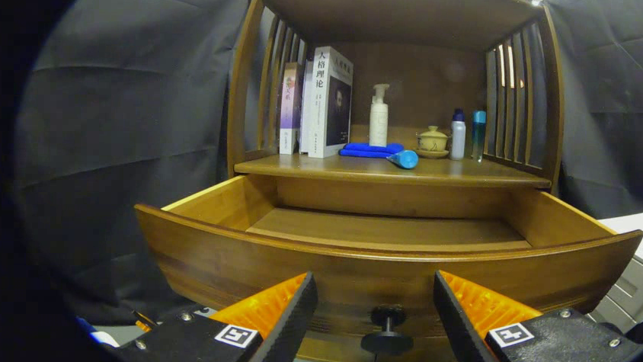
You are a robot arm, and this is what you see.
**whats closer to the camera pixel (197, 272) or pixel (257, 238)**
pixel (257, 238)

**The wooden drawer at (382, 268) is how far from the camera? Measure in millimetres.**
145

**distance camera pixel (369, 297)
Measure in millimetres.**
153

